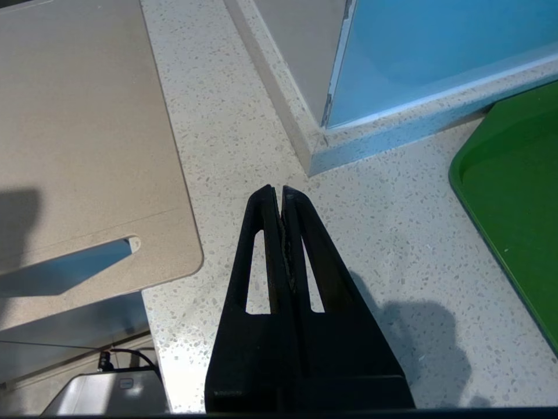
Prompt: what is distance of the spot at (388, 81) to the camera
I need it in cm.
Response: 28.2 cm

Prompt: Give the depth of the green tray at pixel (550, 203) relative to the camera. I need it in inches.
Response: 13.0 in

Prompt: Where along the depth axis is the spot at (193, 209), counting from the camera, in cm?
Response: 32.9 cm

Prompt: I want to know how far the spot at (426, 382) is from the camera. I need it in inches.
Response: 10.7 in

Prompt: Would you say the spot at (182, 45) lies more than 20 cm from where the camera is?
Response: Yes

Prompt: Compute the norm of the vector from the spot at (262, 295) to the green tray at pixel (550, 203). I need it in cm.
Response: 25.2 cm

